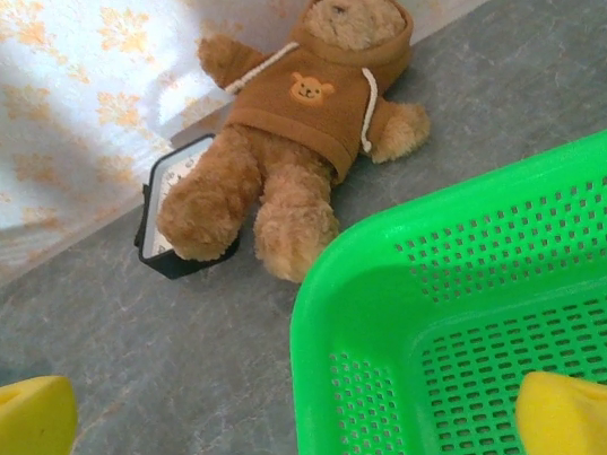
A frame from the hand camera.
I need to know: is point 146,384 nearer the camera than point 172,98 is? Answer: yes
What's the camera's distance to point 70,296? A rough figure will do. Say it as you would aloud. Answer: five hundred forty-two millimetres
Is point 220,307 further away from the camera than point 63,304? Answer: no
